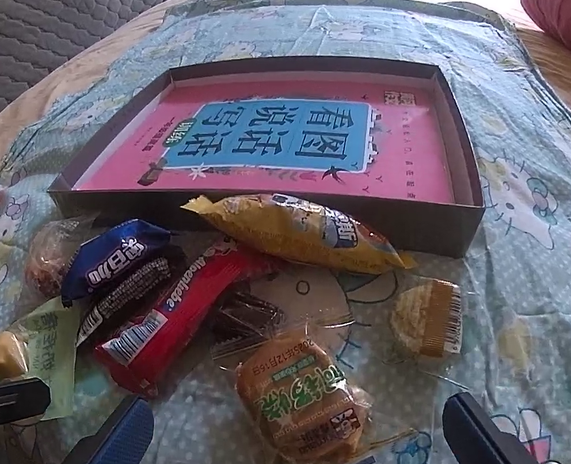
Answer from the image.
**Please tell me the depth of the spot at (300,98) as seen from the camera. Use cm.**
33.2 centimetres

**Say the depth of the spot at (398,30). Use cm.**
48.0 centimetres

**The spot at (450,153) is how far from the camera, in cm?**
24.2 centimetres

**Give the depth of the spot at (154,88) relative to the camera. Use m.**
0.360 metres

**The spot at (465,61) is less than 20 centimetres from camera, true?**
no

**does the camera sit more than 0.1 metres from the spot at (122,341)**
yes

